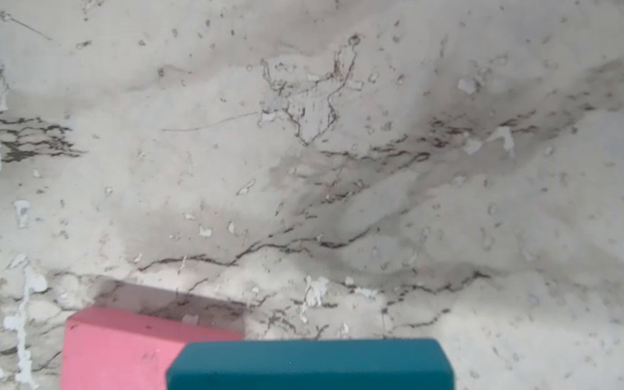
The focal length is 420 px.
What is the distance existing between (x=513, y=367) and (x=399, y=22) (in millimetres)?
115

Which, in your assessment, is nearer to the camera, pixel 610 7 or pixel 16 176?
pixel 610 7

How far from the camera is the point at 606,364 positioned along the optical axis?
0.140 meters

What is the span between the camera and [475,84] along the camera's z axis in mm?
139

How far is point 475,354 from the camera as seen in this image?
0.144 m

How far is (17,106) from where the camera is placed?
155mm

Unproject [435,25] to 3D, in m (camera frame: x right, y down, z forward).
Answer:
(0.041, -0.053, 0.140)

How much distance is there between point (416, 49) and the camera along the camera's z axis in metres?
0.141

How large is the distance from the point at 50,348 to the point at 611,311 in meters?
0.201

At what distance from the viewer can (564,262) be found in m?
0.140

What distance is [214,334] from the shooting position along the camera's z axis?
0.147m

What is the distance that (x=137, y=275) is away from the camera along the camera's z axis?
154mm

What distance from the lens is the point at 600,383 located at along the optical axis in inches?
5.53

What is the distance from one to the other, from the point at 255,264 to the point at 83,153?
0.075 metres

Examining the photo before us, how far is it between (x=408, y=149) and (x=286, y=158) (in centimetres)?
4.2

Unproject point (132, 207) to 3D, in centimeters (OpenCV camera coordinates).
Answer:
(-6.7, 0.4, 15.3)

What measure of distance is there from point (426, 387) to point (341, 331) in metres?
0.068

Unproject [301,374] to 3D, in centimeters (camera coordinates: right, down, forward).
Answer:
(-0.2, 3.3, 8.2)

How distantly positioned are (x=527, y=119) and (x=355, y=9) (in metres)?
0.066
